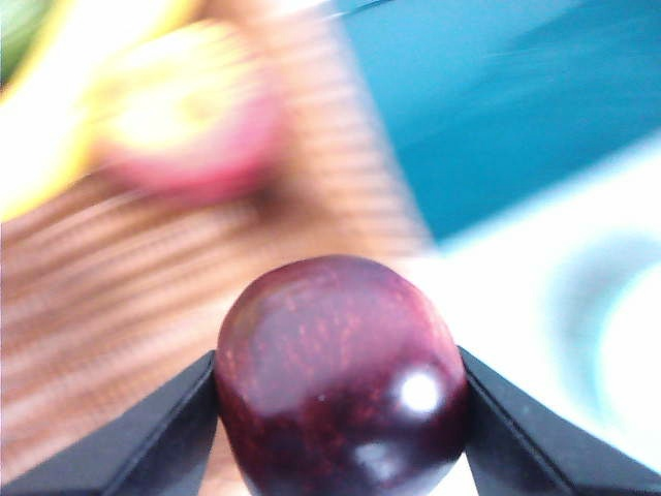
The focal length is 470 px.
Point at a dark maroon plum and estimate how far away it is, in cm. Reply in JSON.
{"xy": [343, 392], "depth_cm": 9.0}
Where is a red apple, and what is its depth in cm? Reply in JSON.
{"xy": [189, 123], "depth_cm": 19.8}
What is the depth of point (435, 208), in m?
0.28
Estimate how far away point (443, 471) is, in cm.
9.8
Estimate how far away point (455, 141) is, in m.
0.29
